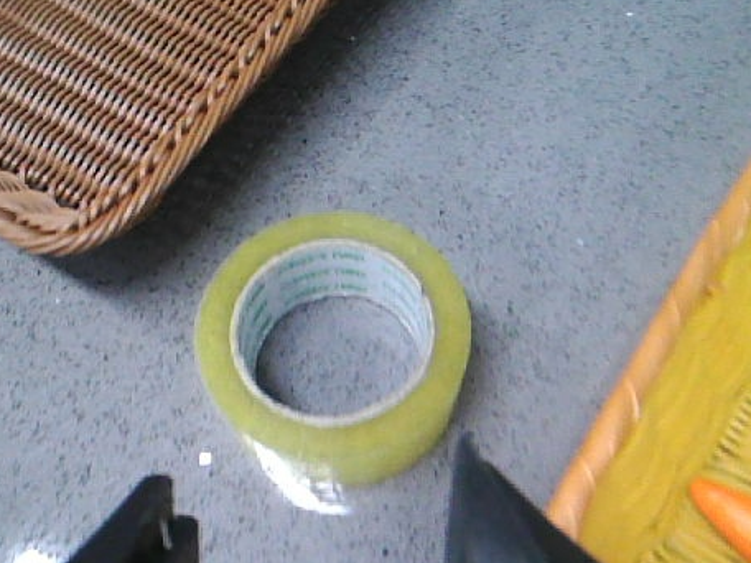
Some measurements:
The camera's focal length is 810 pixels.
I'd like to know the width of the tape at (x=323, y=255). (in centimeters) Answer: 10.8
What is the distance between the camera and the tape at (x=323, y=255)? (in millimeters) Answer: 348
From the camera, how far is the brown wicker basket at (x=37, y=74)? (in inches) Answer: 17.4
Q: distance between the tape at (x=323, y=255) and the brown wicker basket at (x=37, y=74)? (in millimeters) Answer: 206
